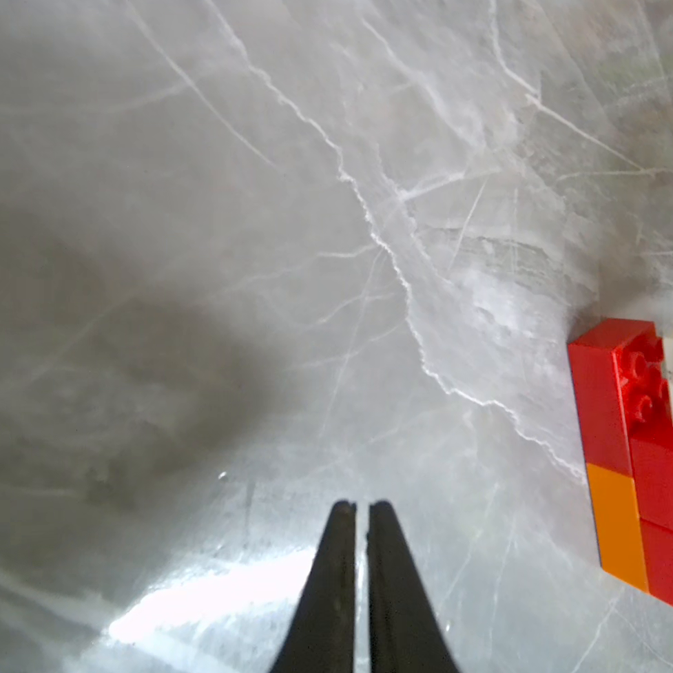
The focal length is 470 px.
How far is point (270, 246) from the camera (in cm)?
11.8
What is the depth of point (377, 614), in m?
0.07
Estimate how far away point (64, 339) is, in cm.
9.4
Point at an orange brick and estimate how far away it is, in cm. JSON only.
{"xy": [608, 485], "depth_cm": 18.7}
